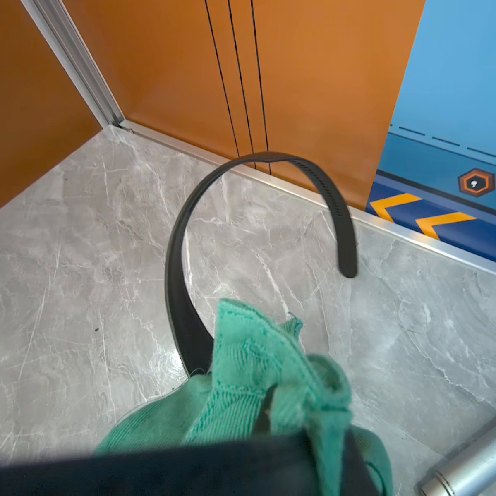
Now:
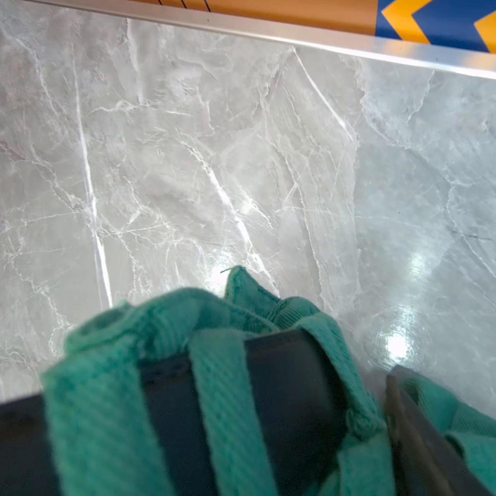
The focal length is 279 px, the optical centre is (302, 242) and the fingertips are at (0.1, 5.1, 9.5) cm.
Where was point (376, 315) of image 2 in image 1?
[359, 367]
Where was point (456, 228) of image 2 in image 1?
[402, 325]
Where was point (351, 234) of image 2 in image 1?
[347, 320]
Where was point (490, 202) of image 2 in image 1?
[420, 314]
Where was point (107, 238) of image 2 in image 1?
[197, 300]
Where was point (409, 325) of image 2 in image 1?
[377, 375]
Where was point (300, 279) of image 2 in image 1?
[317, 341]
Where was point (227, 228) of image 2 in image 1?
[276, 305]
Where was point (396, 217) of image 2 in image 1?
[372, 314]
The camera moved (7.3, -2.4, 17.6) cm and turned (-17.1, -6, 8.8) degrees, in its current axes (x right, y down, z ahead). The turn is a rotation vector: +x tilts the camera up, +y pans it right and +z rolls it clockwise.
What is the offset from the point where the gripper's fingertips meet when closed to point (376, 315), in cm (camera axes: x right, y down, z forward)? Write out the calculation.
Same point in image 1: (359, 367)
Lens distortion: small, but non-square pixels can throw off triangulation
Depth ~ 20.2 cm
Right of the camera ~ 5.4 cm
Down from the camera ~ 5.0 cm
From the fingertips = (right, down, depth) - fingertips = (5.4, 5.0, 20.2) - (0.1, 5.1, 9.5) = (5.3, -0.1, 10.7) cm
Is that point where the fingertips would close? no
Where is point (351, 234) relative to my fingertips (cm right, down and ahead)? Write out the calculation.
Same point in image 1: (347, 320)
Lens distortion: small
Corrected for the turn = (347, 320) rotated by (17.1, 6, -8.8) degrees = (381, 226)
Disparity in x = 381 - 351 = 30 px
Pixels from centre = 381 - 302 = 79 px
Depth = (focal length * move right - pixels from centre * move ahead) / disparity = (279 * 7.3 - 79 * 17.6) / 30 = (2036.7 - 1390.4) / 30 = 646.3 / 30 = 21.5 cm
Right of the camera = (x - centre x) * depth / focal length = (351 - 302) * 21.5 / 279 = 3.8 cm
Down from the camera = (y - centre y) * depth / focal length = (234 - 242) * 21.5 / 279 = -0.6 cm
From the fingertips = (right, down, depth) - fingertips = (3.8, -0.6, 21.5) - (0.1, 5.1, 9.5) = (3.7, -5.7, 12.0) cm
Is that point where the fingertips would close? no
